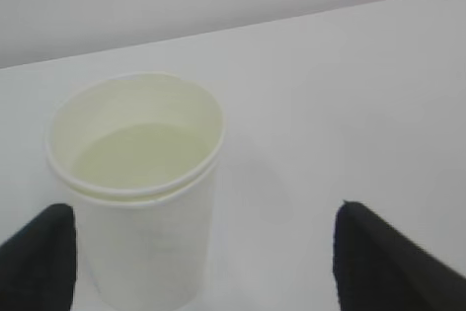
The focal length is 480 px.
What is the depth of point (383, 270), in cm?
9.1
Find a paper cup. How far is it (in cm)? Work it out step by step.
Pixel: (135, 141)
Opposite edges: (112, 305), (143, 74)
Apparent size = sqrt((143 - 112)^2 + (305 - 74)^2) = 233 px
Actual size: about 10.0 cm
Distance = focal length * actual size / apparent size = 480 * 10.0 / 233 = 20.6 cm
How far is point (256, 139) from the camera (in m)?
0.32
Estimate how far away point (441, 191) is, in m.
0.28
